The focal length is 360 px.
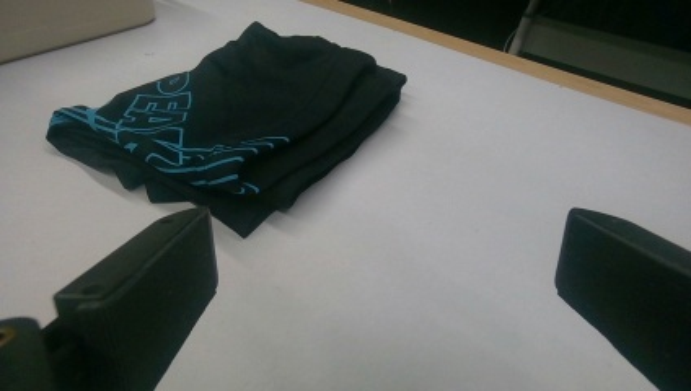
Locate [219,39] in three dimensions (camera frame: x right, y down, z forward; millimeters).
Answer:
(-136, -168, 381)

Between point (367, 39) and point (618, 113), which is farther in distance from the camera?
point (367, 39)

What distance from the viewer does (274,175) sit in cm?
21.7

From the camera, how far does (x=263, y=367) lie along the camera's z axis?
14.9 centimetres

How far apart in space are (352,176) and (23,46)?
1.024ft

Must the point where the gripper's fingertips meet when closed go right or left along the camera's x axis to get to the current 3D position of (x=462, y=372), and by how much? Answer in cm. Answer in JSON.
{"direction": "right", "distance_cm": 4.3}

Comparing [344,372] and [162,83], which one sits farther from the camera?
[162,83]

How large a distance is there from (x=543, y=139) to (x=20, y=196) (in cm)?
37.3

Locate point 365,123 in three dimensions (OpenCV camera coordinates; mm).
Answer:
(16, -57, 278)

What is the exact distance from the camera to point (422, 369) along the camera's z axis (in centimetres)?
15.4

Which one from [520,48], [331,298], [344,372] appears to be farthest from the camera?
[520,48]

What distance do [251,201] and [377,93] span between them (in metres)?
0.141

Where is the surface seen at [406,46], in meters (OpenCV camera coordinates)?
(0.074, -0.177, 0.421)

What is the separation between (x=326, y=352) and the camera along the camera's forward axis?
0.155m

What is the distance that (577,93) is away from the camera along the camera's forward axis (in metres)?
0.376

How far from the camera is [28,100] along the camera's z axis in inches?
10.62

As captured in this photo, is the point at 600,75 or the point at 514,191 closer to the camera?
the point at 514,191

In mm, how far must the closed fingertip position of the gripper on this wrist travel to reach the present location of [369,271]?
83

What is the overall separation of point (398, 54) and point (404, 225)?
25.8cm

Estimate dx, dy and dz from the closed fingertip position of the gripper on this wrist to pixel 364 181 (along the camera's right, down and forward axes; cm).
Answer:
(0.4, -1.6, 12.7)

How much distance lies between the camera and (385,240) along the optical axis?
20.4 centimetres

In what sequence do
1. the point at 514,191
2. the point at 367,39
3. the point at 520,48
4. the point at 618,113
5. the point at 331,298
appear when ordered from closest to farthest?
the point at 331,298 → the point at 514,191 → the point at 618,113 → the point at 367,39 → the point at 520,48

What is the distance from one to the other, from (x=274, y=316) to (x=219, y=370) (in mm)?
31

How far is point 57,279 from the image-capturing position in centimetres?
16.8

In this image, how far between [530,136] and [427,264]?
180 millimetres

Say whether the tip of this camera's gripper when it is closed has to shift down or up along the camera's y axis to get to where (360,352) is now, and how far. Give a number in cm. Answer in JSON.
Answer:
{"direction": "down", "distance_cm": 6.3}

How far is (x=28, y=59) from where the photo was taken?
31.4cm
